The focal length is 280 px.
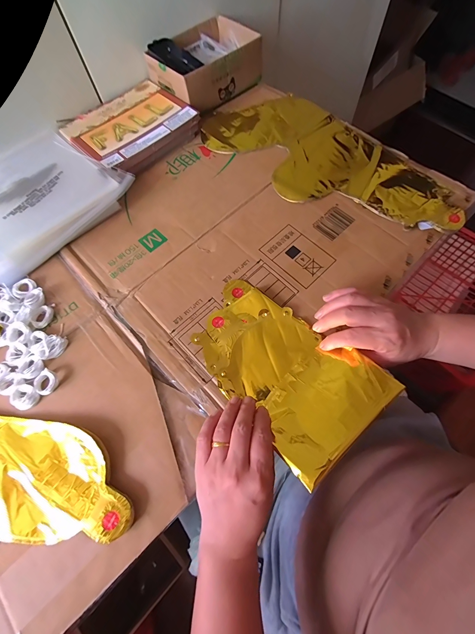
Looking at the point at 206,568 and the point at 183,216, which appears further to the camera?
the point at 183,216

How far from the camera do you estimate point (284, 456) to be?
0.276m

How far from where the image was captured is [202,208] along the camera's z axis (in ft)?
1.448

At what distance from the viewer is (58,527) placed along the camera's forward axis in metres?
0.276

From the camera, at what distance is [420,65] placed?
144.2cm

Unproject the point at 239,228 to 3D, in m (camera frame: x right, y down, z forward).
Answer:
(0.003, -0.133, 0.420)

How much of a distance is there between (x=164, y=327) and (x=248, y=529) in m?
0.235

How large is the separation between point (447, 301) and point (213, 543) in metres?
0.870

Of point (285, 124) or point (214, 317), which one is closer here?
point (214, 317)

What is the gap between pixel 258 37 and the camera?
507mm

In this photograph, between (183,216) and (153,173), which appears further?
(153,173)

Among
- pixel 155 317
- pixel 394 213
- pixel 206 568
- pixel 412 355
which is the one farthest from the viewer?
pixel 394 213

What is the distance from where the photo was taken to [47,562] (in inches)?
10.71

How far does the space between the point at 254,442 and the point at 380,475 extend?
0.548 ft

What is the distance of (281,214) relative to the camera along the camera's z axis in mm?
428

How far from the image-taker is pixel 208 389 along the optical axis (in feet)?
1.099

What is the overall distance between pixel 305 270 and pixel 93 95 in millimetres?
516

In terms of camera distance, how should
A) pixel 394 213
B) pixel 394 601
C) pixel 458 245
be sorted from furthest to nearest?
pixel 458 245
pixel 394 213
pixel 394 601

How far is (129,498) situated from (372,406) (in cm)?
26.6

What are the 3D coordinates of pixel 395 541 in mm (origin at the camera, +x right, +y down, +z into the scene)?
(145, 206, 256)

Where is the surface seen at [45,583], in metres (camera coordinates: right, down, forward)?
(-0.183, 0.254, 0.267)

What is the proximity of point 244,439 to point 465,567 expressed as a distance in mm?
171

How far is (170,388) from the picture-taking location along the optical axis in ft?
1.114
